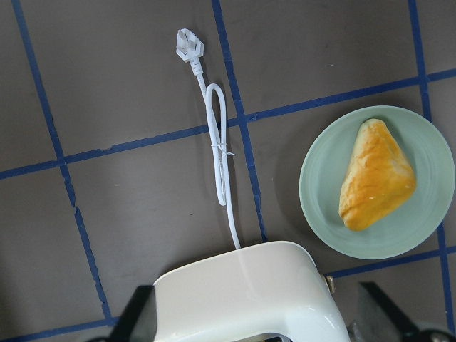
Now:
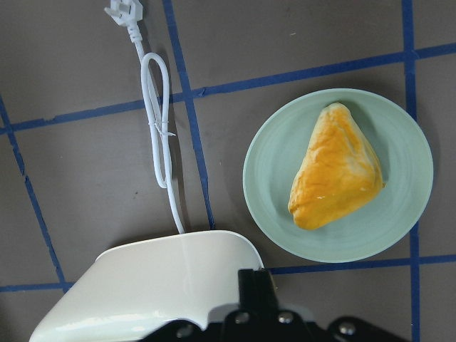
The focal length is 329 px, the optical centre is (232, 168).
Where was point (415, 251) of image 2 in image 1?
[442, 242]
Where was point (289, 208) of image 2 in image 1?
[341, 212]
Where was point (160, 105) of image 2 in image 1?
[219, 129]
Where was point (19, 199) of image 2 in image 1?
[66, 233]
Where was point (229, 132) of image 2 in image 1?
[279, 151]
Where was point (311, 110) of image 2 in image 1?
[351, 126]
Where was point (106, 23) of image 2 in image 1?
[167, 60]
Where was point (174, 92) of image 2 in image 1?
[229, 117]
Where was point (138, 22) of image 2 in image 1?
[199, 58]
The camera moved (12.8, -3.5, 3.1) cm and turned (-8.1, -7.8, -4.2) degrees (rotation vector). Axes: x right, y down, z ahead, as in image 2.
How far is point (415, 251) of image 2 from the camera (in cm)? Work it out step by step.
In image 1: (442, 242)
Lens distortion: small
Without the rotation = (442, 242) rotated by (8.1, 7.8, 4.2) degrees = (500, 217)
Disparity in x = 500 - 415 = 85 px
Pixels from centre = 500 - 232 = 268 px
Depth = (focal length · move right - pixels from centre · move ahead) / disparity = (329 · 12.8 - 268 · 3.1) / 85 = (4211.2 - 830.8) / 85 = 3380.4 / 85 = 39.8 cm
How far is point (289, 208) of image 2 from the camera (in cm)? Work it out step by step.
In image 1: (341, 212)
Lens distortion: small
Without the rotation = (341, 212) rotated by (8.1, 7.8, 4.2) degrees = (390, 176)
Disparity in x = 390 - 289 = 101 px
Pixels from centre = 390 - 232 = 158 px
Depth = (focal length · move right - pixels from centre · move ahead) / disparity = (329 · 12.8 - 158 · 3.1) / 101 = (4211.2 - 489.8) / 101 = 3721.4 / 101 = 36.8 cm
